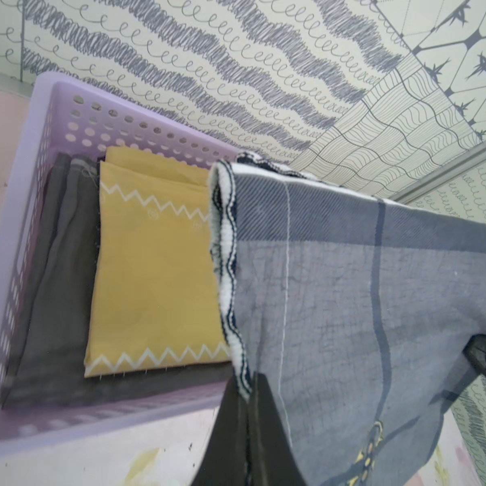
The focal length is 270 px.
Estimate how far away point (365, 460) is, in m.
0.161
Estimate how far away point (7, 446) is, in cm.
12.8
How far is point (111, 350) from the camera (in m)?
0.202
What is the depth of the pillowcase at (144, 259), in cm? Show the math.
Real span ~ 19.5 cm
Edges: (132, 148), (157, 368)
Apparent span = sqrt((157 - 132)**2 + (368 - 148)**2) = 221 px
Depth = focal length * real span / apparent span = 270 * 19.5 / 221 = 23.8 cm
